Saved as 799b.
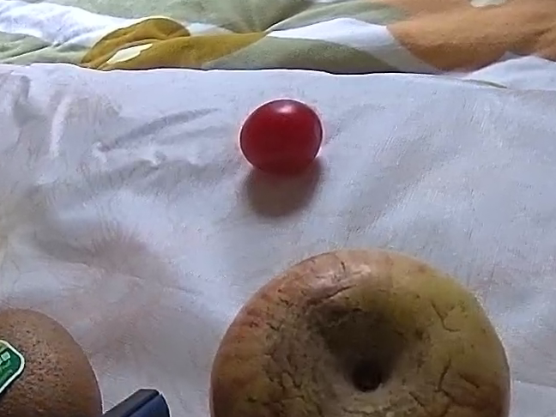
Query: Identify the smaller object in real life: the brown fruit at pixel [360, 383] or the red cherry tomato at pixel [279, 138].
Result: the red cherry tomato
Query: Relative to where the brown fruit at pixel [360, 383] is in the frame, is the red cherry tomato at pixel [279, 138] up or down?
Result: up
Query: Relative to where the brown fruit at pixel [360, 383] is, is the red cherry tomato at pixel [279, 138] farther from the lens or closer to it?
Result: farther
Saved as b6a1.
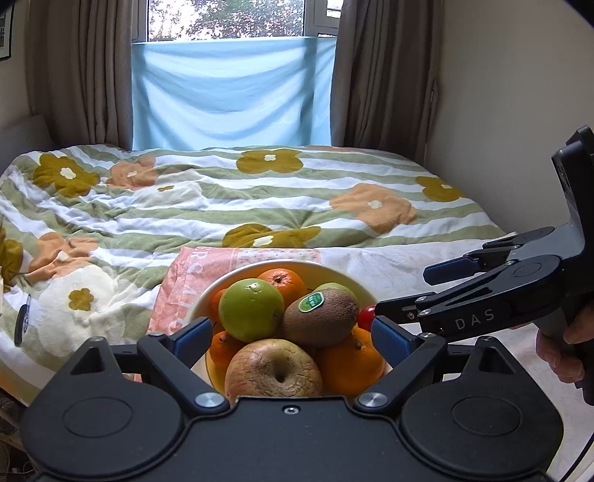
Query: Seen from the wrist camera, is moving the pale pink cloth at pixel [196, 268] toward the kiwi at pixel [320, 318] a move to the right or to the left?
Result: right
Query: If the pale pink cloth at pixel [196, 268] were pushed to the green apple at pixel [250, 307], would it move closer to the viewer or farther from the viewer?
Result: closer
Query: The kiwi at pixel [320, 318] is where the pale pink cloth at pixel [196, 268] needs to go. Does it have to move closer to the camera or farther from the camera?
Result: closer
